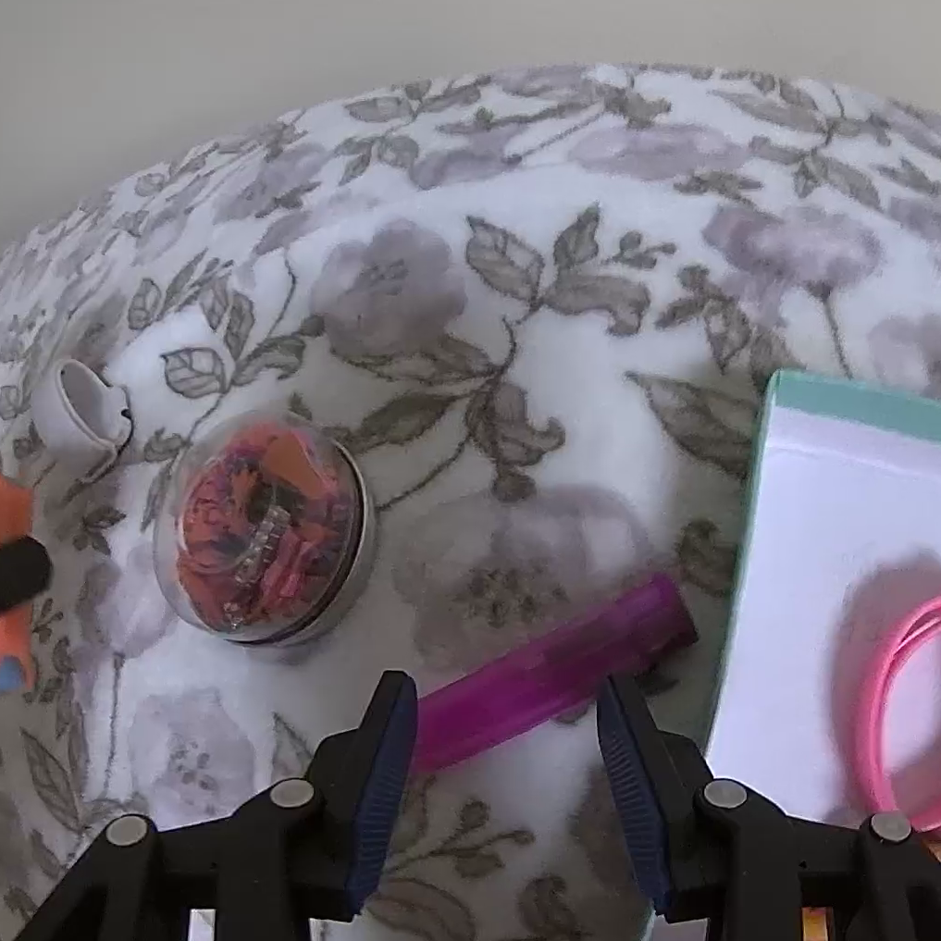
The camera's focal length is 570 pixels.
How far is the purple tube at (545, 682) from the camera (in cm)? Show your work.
Actual size ≈ 2.0 cm
Edge pixels: (525, 644), (562, 714)
Size in pixels = √((562 - 525)² + (714 - 644)²) = 79 px
Distance from the camera = focal length × actual size / size in pixels = 570 × 2.0 / 79 = 14.4 cm
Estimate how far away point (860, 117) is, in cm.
18.4
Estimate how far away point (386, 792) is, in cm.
8.9
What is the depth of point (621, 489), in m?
0.155
